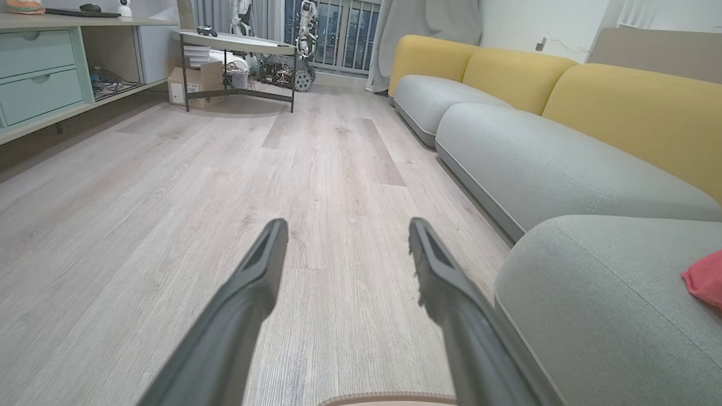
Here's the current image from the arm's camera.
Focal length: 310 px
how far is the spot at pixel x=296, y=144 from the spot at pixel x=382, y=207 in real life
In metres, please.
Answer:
Roughly 0.693 metres.
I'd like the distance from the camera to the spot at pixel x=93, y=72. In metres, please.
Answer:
It's about 1.455 metres away.
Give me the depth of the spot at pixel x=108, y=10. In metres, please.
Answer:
1.647 metres from the camera.
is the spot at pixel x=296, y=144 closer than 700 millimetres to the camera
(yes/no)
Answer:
No
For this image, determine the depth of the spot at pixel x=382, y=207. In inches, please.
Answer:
That's 47.7 inches.
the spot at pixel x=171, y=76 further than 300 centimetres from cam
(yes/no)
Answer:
No
